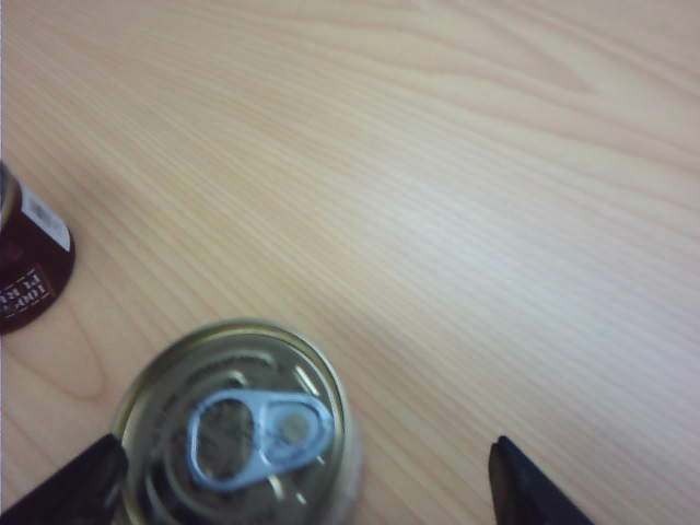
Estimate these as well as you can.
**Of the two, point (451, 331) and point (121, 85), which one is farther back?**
point (121, 85)

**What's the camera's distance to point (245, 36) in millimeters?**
242

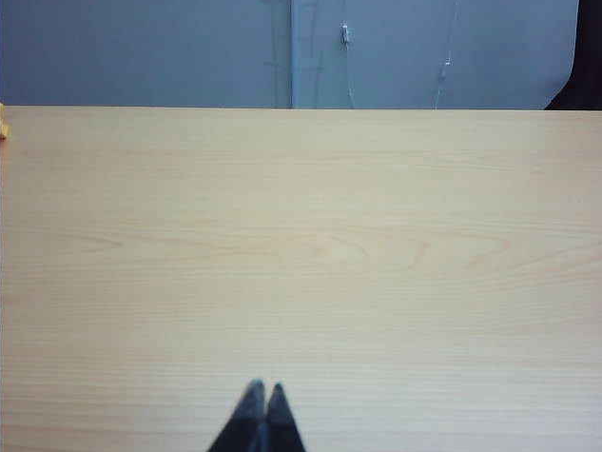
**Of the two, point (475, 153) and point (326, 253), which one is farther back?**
point (475, 153)

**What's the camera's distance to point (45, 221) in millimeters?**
413

